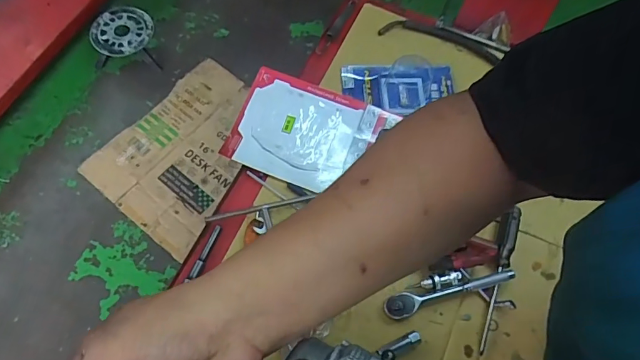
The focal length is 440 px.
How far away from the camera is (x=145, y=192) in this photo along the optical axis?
4.646 ft

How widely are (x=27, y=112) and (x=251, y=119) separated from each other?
1204 millimetres

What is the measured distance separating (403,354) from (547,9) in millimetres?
692

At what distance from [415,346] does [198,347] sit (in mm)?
479

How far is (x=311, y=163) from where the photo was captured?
75.0cm

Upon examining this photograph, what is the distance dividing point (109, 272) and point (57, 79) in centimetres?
77.2

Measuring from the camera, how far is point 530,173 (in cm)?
33.0

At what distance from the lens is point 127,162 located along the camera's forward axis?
4.826 feet

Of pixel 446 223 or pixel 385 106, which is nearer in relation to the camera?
pixel 446 223

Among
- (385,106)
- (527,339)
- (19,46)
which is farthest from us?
(19,46)

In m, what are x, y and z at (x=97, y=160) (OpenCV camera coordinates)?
(-0.758, -0.065, 1.454)

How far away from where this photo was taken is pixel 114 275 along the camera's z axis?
1.30 meters

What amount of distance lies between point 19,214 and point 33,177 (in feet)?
0.45

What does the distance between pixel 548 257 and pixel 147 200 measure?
3.770 ft

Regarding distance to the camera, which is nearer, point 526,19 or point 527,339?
point 527,339

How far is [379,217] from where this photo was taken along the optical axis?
28.3cm

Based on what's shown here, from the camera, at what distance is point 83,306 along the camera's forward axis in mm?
1267

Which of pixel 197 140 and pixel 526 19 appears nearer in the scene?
pixel 526 19

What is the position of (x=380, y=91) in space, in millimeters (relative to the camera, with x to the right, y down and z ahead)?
(106, -158, 820)

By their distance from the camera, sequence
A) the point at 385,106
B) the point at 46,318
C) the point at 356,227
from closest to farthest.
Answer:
1. the point at 356,227
2. the point at 385,106
3. the point at 46,318

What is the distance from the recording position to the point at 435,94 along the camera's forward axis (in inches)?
33.36

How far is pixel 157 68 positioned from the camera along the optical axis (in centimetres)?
162.2

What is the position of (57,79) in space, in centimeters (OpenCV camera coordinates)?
(-96.0, -36.9, 157.2)
